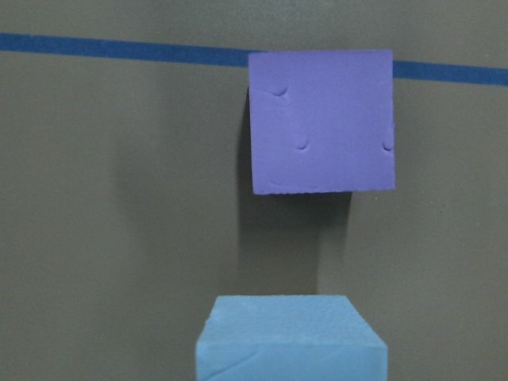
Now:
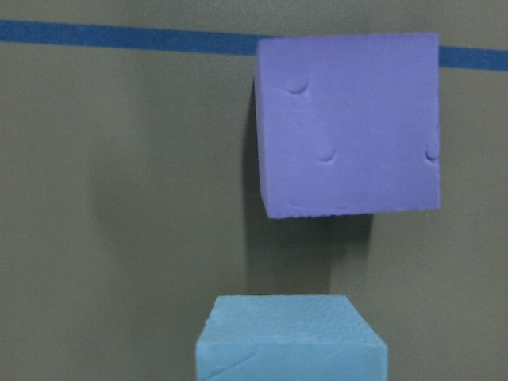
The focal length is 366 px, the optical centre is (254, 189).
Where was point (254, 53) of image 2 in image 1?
[247, 65]
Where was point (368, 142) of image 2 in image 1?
[336, 135]
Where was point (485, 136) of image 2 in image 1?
[448, 138]
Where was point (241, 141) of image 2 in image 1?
[237, 139]
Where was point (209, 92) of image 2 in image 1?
[211, 97]
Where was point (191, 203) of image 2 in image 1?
[193, 192]
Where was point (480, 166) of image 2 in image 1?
[445, 164]
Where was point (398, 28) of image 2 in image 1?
[372, 45]
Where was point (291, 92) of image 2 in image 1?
[274, 94]
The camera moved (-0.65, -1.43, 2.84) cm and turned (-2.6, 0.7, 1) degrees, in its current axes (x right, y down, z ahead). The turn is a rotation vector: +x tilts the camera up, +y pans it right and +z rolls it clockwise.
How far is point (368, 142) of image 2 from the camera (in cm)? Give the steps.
Same point in image 1: (336, 135)
Lens distortion: small
With the camera's turn undone = (336, 135) rotated by (2.6, -0.7, -1) degrees = (331, 117)
Parallax in x = 331 - 368 = -37 px
Pixels from centre = 331 - 254 = 77 px
Depth = (focal length * move right - pixels from centre * move ahead) / parallax = (366 * (-0.65) - 77 * 2.84) / (-37) = (-237.9 - 218.68) / (-37) = -456.58 / (-37) = 12.3 cm
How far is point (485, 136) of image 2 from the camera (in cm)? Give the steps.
Same point in image 1: (448, 138)
Lens distortion: small
With the camera's turn undone = (448, 138) rotated by (2.6, -0.7, -1) degrees = (443, 118)
Parallax in x = 443 - 485 = -42 px
Pixels from centre = 443 - 254 = 189 px
Depth = (focal length * move right - pixels from centre * move ahead) / parallax = (366 * (-0.65) - 189 * 2.84) / (-42) = (-237.9 - 536.76) / (-42) = -774.66 / (-42) = 18.4 cm
